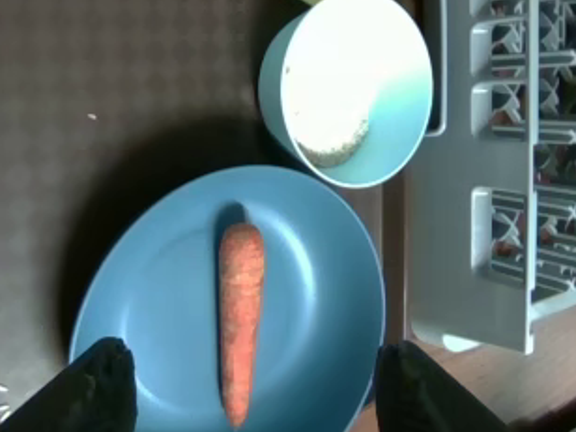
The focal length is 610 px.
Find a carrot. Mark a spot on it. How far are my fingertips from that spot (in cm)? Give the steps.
Where the fingertips would meet: at (246, 373), depth ≈ 9.5 cm
Carrot: at (242, 247), depth ≈ 35.8 cm
Ahead = object depth - fingertip depth = 35.8 - 9.5 = 26.3 cm
Right of the fingertips ≈ -0.5 cm
Down from the fingertips ≈ 1.9 cm
Distance = sqrt(ahead^2 + right^2 + down^2) = sqrt(26.3^2 + (-0.5)^2 + 1.9^2) = 26.4 cm
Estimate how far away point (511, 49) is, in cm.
39.0
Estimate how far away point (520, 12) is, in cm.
38.2
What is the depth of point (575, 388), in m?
0.614
